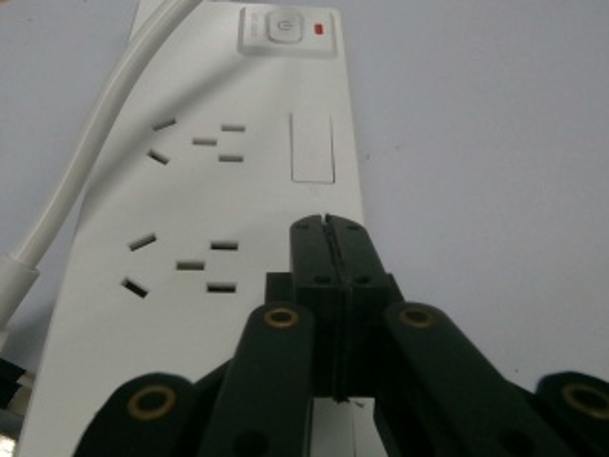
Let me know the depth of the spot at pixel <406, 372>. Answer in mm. 65 mm
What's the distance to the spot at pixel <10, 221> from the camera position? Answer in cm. 14.0 cm
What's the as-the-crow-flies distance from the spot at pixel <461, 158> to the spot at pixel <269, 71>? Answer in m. 0.087 m
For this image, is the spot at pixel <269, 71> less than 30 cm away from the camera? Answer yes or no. yes
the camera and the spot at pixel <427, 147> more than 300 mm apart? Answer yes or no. no
